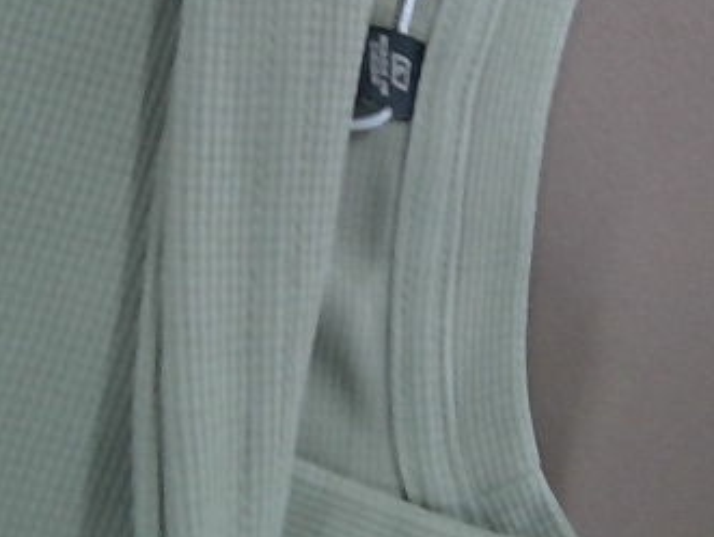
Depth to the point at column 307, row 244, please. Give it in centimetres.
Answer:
I'd estimate 15.7 centimetres.
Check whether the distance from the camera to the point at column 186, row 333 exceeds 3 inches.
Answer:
Yes.
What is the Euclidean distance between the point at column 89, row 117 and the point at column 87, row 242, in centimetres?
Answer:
About 1.9 centimetres, straight-line.
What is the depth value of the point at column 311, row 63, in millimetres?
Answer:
Somewhere near 155 millimetres.
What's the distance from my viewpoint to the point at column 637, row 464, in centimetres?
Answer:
It's 18.5 centimetres away.
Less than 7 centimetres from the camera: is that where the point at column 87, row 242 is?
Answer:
No.
